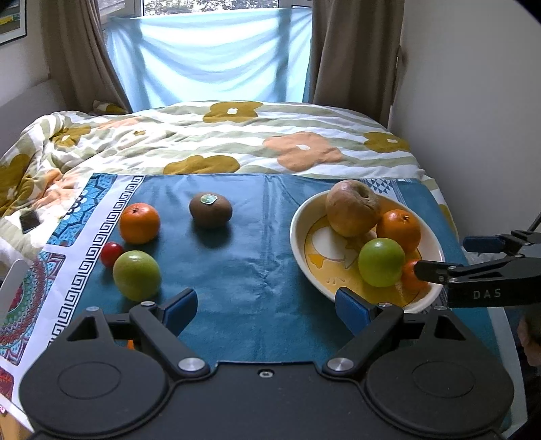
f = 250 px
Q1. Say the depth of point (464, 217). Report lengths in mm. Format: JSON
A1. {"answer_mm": 771}

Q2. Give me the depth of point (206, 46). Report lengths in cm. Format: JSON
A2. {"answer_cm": 120.0}

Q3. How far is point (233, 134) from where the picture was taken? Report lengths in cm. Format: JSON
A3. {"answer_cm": 95.1}

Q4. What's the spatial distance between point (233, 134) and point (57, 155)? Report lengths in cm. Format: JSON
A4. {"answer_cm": 80.9}

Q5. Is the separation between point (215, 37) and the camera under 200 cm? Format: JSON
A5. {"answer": true}

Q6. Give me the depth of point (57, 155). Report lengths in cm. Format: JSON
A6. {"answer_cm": 78.8}

